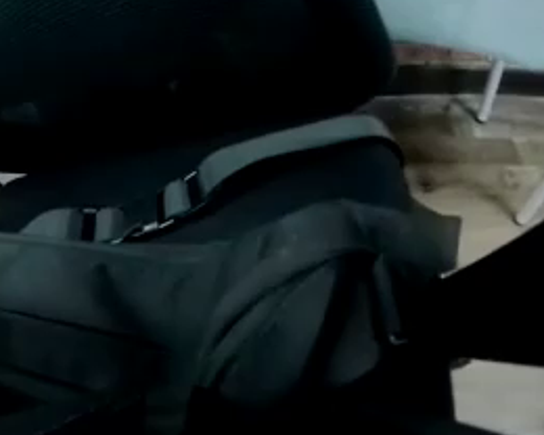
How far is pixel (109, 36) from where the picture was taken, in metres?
about 0.195 m
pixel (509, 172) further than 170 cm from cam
no
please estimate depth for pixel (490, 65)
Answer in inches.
about 33.5 in
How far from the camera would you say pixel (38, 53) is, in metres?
about 0.198 m
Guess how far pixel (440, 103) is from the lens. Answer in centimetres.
about 93.2 cm
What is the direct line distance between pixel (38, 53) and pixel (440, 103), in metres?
about 1.044 m
